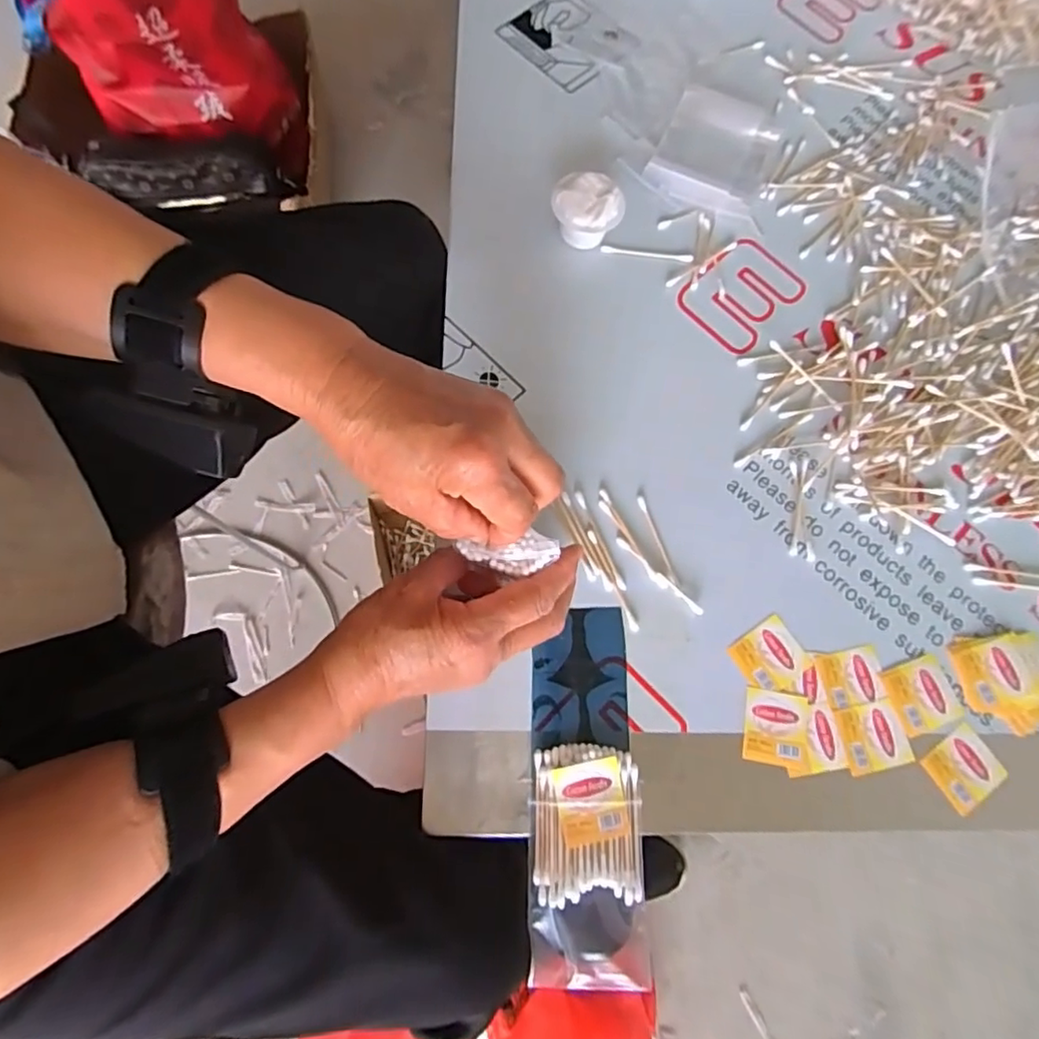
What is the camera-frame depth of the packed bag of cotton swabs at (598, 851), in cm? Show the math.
Opposite edges: (590, 744), (590, 990)
Physical size parallel to the image plane ≈ 14.2 cm
Apparent size = 990 - 744 = 246 px
Focal length ≈ 600 px
Distance = focal length × physical size / apparent size = 600 × 14.2 / 246 = 34.6 cm
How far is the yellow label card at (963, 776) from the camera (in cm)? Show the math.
Opposite edges: (940, 740), (988, 798)
Physical size parallel to the image plane ≈ 4.8 cm
Apparent size = √((988 - 940)² + (798 - 740)²) = 75 px
Distance = focal length × physical size / apparent size = 600 × 4.8 / 75 = 38.4 cm
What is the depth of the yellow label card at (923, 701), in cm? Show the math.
Opposite edges: (907, 660), (943, 733)
Physical size parallel to the image plane ≈ 5.3 cm
Apparent size = √((943 - 907)² + (733 - 660)²) = 81 px
Distance = focal length × physical size / apparent size = 600 × 5.3 / 81 = 39.3 cm
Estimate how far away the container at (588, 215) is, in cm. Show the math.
Opposite edges: (588, 171), (588, 250)
Physical size parallel to the image plane ≈ 6.0 cm
Apparent size = 250 - 171 = 79 px
Distance = focal length × physical size / apparent size = 600 × 6.0 / 79 = 45.6 cm
